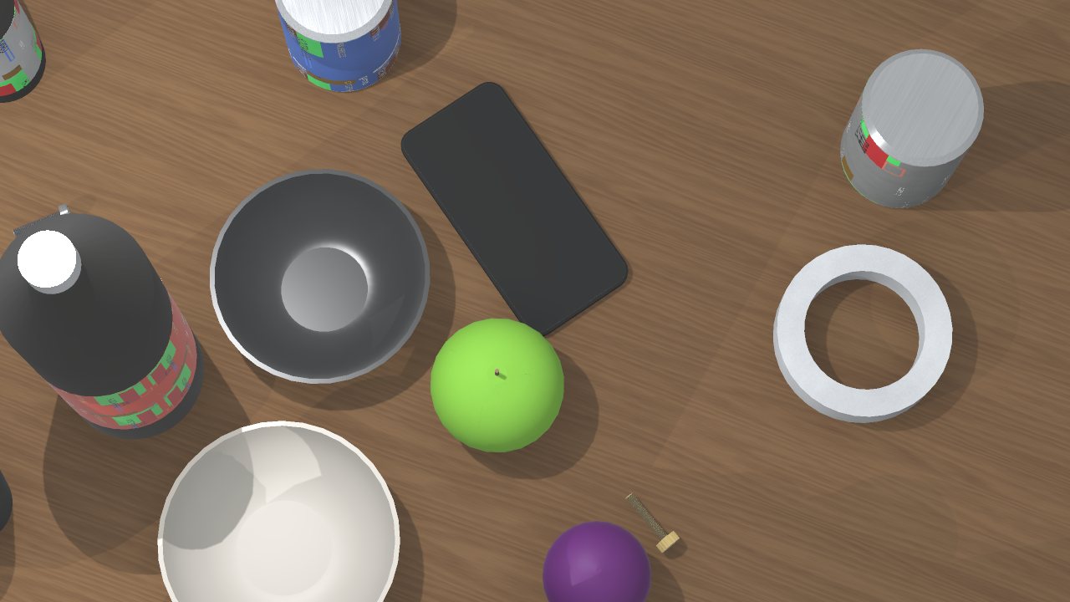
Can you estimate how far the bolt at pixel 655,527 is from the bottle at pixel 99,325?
0.40 meters
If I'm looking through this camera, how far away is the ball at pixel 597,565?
1.50 meters
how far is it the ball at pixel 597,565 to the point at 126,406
0.29 meters
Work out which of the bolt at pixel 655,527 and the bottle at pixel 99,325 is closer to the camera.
The bottle
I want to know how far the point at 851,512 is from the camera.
1.58 meters
